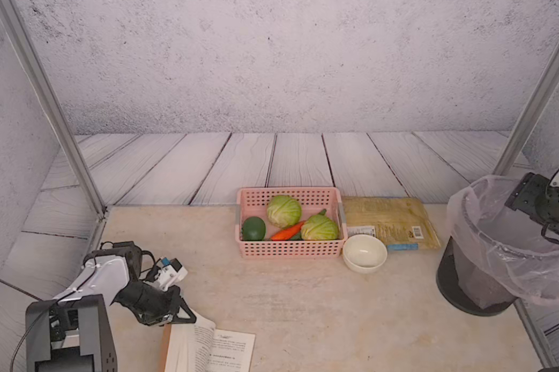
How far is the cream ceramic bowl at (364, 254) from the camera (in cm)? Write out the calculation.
Edges: (342, 254), (387, 254)
Real size ≈ 11.5 cm
Size in the image = 387 - 342 = 45 px
Focal length ≈ 400 px
Depth = focal length × real size / size in the image = 400 × 11.5 / 45 = 102.2 cm
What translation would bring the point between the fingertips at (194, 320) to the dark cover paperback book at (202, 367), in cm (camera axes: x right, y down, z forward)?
2.9, 8.2, -6.7
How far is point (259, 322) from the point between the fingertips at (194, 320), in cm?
16.7
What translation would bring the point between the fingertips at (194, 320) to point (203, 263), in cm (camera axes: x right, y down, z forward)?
-1.3, -11.5, 20.0
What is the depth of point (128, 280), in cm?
71.3
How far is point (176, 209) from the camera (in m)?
1.25
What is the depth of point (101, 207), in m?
1.26
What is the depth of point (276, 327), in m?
0.97
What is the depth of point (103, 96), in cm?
100.2
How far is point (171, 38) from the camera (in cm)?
89.9
